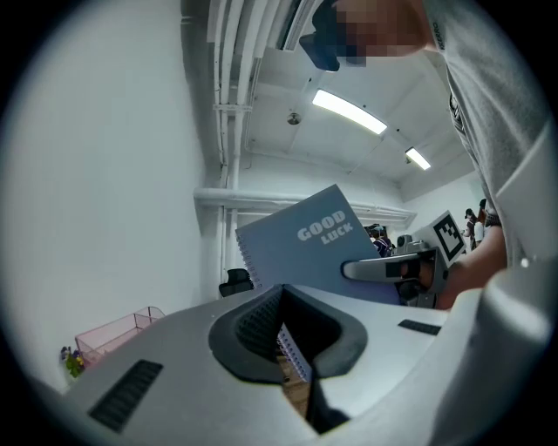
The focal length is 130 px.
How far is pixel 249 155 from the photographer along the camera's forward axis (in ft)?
7.153

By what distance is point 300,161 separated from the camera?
98.17 inches

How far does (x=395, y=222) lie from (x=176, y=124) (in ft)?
16.310

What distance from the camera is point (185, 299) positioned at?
106.0 centimetres

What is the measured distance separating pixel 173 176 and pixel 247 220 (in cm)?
126.4

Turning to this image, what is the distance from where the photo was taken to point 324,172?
8.568 ft

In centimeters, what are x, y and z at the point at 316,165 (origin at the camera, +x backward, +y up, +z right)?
(-259.8, 113.0, 80.6)

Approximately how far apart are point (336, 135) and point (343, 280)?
2.759 metres

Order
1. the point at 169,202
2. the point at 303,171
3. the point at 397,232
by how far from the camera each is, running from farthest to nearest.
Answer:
1. the point at 397,232
2. the point at 303,171
3. the point at 169,202

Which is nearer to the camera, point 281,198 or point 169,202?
point 169,202

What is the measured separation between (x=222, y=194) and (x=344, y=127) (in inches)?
91.92

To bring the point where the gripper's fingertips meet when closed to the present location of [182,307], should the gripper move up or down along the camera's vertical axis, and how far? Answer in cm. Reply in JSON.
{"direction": "down", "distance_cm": 81.0}

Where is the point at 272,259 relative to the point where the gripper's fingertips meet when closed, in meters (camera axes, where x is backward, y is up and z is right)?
(-0.064, -0.001, -0.017)

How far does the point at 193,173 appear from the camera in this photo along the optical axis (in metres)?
1.358

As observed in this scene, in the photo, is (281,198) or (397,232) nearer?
(281,198)

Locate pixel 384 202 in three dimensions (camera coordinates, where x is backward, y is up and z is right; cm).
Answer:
(-301.5, 46.2, 291.5)

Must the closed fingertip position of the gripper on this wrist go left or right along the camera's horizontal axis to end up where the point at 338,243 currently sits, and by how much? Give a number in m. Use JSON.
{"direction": "right", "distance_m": 0.077}

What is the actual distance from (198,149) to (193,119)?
38.3cm

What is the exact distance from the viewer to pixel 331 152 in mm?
2525

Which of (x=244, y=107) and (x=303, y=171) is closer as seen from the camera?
(x=244, y=107)

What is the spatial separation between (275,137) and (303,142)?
0.565 metres

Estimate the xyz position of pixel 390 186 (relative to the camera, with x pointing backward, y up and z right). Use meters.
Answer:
(-3.375, 1.035, 3.543)

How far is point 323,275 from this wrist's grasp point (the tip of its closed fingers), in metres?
0.079

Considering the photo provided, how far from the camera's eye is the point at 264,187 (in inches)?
82.55

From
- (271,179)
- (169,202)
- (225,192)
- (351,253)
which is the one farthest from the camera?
(271,179)

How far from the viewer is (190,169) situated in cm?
124.3

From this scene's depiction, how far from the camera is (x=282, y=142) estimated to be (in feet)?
7.489
